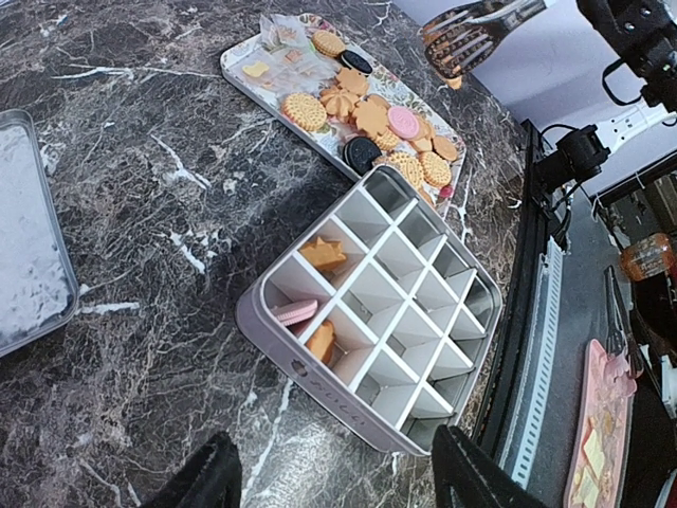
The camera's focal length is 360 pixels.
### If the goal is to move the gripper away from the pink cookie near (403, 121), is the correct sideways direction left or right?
left

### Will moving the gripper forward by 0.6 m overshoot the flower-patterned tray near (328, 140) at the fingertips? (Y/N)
Y

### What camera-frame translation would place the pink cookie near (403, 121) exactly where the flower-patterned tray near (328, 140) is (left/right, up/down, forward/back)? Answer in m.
left 0.088, down 0.039 and back 0.041

